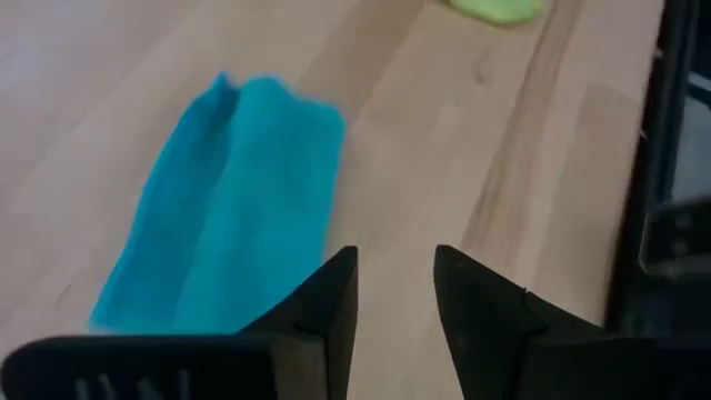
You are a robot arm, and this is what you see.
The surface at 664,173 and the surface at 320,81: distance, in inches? 10.0 inches.
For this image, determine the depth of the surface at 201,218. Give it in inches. 7.9 inches.
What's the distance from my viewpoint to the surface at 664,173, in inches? 10.0 inches.
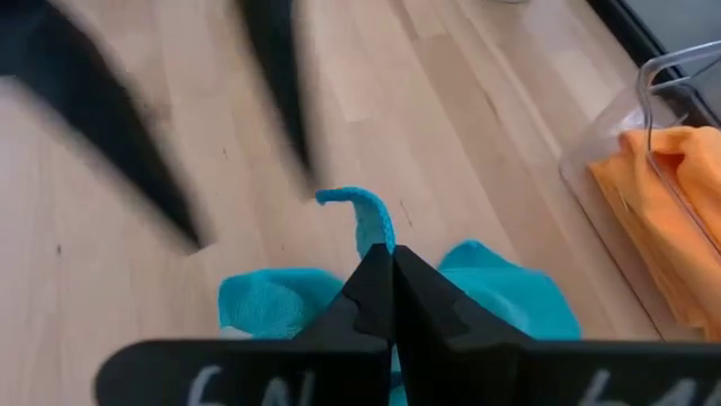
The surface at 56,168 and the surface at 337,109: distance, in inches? 9.1 inches.
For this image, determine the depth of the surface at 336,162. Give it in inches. 12.3 inches.
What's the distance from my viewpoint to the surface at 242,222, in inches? 11.1 inches.
